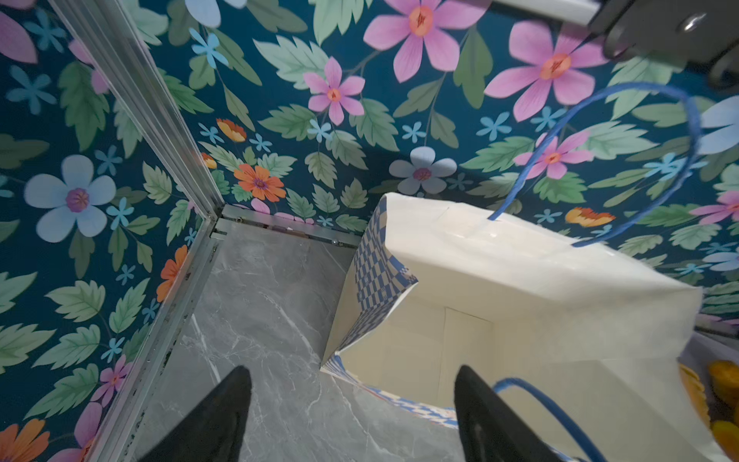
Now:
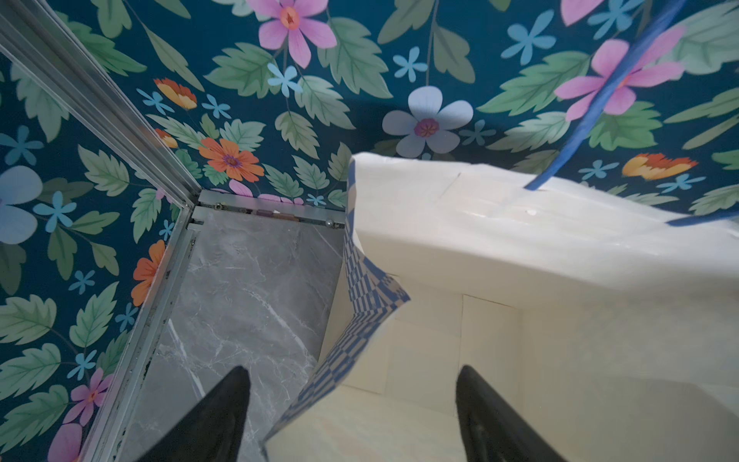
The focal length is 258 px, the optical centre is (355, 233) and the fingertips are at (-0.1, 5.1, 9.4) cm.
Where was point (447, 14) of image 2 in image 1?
[441, 106]
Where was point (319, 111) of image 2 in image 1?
[342, 154]
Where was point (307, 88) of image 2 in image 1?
[336, 138]
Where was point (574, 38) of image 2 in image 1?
[523, 129]
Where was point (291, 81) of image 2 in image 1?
[325, 132]
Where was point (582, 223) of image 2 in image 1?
[525, 244]
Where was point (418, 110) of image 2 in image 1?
[417, 161]
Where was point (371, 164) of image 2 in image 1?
[396, 200]
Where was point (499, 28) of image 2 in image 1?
[475, 118]
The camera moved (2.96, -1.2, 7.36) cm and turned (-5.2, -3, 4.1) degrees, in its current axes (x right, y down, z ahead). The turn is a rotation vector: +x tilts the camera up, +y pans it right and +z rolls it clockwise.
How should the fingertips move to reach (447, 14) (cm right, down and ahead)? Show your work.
In image 1: (441, 106)
Lens distortion: small
Corrected for the turn = (441, 106) rotated by (5.2, 3, -4.1) degrees = (450, 66)
Shift in y = 66 − 14 = 52 px
Pixels from centre = 66 − 233 = -167 px
Depth = (focal length × move down − pixels from centre × move ahead) ÷ shift = (258 × (-1.2) − (-167) × 7.36) ÷ 52 = (-309.6 − (-1229.12)) ÷ 52 = 919.52 ÷ 52 = 17.7 cm
Right of the camera ≈ 6.4 cm
Down from the camera ≈ -14.1 cm
Offset = (right, down, depth) − fingertips = (6.4, -14.1, 17.7) − (-0.1, 5.1, 9.4) = (6.5, -19.2, 8.3) cm
Between the fingers? no
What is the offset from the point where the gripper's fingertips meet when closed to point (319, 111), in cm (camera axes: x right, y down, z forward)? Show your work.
In image 1: (342, 154)
Lens distortion: small
Corrected for the turn = (342, 154) rotated by (5.2, 3, -4.1) degrees = (349, 128)
Shift in x = 349 − 319 = 30 px
Pixels from centre = 349 − 355 = -6 px
Depth = (focal length × move right − pixels from centre × move ahead) ÷ shift = (258 × 2.96 − (-6) × 7.36) ÷ 30 = (763.68 − (-44.16)) ÷ 30 = 807.84 ÷ 30 = 26.9 cm
Right of the camera ≈ -3.8 cm
Down from the camera ≈ -11.9 cm
Offset = (right, down, depth) − fingertips = (-3.8, -11.9, 26.9) − (-0.1, 5.1, 9.4) = (-3.7, -17.0, 17.5) cm
Between the fingers? no
